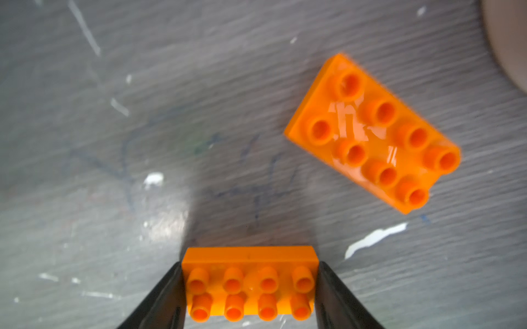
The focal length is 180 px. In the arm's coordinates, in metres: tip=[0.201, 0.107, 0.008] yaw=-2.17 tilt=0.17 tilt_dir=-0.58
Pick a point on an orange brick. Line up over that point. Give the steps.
Orange brick: at (250, 256)
Spot straight below the gripper: (257, 270)
Error right in the image: about -0.004 m
Error up in the image: about 0.014 m
Image right, in the arm's axes = (cos(yaw), sin(yaw)) = (cos(-2.17), sin(-2.17)) = (-0.564, -0.826)
Image up, in the arm's axes = (-sin(yaw), cos(yaw)) = (0.826, -0.564)
Move = error right * image right + error up * image up = -0.004 * (-0.564, -0.826) + 0.014 * (0.826, -0.564) = (0.014, -0.005) m
Goal = tip + move = (0.201, 0.107) + (0.014, -0.005) = (0.215, 0.102) m
Length of the move = sqrt(0.014^2 + (-0.005)^2) = 0.015 m
Lined up before moving (within 0.02 m)? 0.015 < 0.02, so yes
